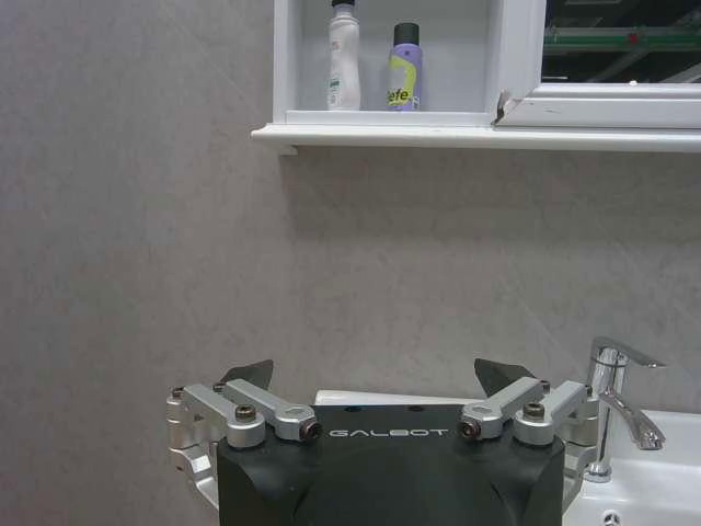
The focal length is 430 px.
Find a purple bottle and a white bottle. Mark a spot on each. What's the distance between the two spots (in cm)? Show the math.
Purple bottle: at (404, 68), depth ≈ 54.5 cm
White bottle: at (343, 55), depth ≈ 54.3 cm
Gap across the image ≈ 7.9 cm
Depth gap = 54.5 - 54.3 = 0.2 cm
Distance = √(gap across the image² + depth gap²) = √(7.9² + 0.2²) = 7.9 cm
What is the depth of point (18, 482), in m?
0.74
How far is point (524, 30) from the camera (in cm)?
48.6
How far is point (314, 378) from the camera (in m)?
0.67
